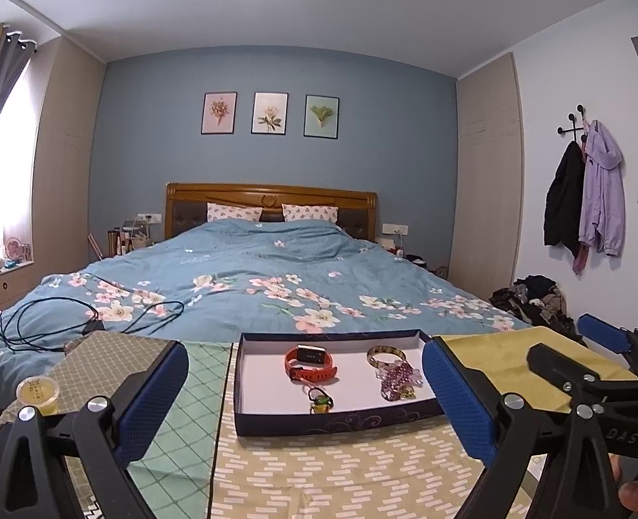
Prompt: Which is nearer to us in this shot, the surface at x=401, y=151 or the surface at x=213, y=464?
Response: The surface at x=213, y=464.

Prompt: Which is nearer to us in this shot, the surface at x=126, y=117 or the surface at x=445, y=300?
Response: The surface at x=445, y=300.

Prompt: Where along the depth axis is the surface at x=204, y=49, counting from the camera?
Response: 2.08 meters.

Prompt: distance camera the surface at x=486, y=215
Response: 2.19 meters.

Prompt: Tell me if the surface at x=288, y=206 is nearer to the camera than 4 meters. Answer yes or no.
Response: Yes.

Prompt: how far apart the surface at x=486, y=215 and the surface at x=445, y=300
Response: 1.59 meters.

